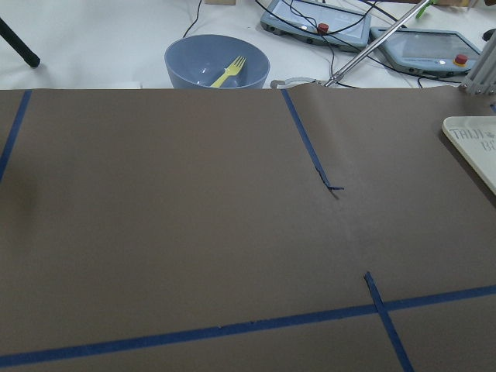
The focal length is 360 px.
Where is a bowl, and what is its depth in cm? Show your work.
Position in the image: (198, 58)
Edge pixels: (165, 61), (268, 61)
Size in pixels = 268 − 165 = 103 px
Actual size ≈ 19.3 cm
Distance from the camera = focal length × actual size ÷ size in pixels = 360 × 19.3 ÷ 103 = 67.5 cm
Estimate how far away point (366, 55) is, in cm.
88.8
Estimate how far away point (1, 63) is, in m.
0.74
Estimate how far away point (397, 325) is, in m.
0.36
